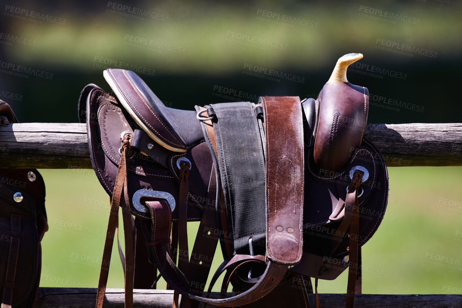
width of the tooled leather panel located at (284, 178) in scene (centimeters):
7
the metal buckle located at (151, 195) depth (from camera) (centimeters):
102
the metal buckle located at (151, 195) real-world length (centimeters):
8
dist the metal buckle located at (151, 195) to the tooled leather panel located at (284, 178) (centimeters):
26
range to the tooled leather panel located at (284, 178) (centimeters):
100
